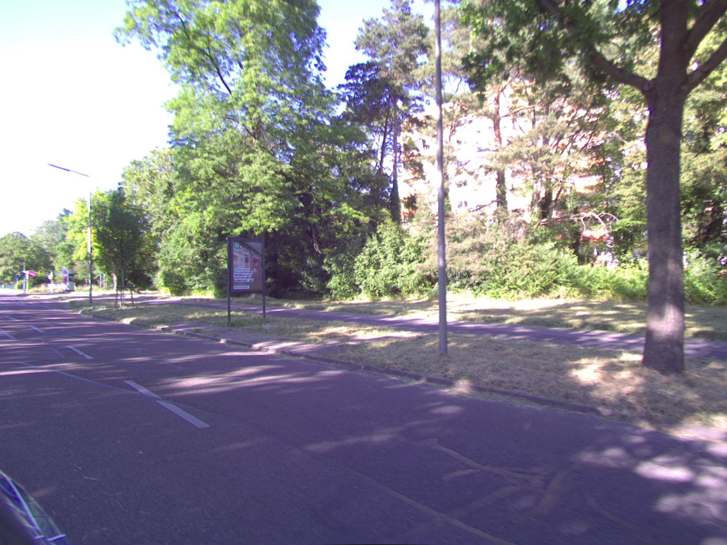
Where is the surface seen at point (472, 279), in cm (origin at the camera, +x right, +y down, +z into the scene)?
(550, 32, 2266)

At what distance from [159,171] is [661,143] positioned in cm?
6964

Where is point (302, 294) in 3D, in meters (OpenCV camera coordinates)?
(-4.02, 1.41, 30.22)

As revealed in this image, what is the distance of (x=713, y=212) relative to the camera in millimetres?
19790

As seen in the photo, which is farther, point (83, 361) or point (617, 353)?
point (83, 361)

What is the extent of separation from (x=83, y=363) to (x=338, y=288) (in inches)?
758

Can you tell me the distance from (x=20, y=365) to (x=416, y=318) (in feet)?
37.0

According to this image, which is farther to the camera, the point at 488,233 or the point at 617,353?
the point at 488,233

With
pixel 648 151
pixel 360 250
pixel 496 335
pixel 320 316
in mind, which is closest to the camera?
pixel 648 151

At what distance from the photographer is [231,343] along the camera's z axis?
40.4 feet

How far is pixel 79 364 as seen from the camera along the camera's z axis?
8.67 metres

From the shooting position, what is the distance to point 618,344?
9.57 meters

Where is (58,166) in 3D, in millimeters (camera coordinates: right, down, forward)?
(-19441, -6572, 29674)

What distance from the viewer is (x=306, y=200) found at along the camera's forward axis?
30391 millimetres

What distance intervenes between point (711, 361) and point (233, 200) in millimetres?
28000

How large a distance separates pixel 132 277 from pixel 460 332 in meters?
62.0

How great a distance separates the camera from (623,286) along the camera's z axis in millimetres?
19980

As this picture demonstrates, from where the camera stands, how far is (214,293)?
34845 mm

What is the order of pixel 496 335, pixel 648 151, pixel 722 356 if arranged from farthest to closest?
pixel 496 335 > pixel 722 356 > pixel 648 151

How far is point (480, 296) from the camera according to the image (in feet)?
73.7

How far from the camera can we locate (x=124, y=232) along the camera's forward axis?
2509 centimetres

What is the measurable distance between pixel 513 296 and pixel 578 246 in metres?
8.05
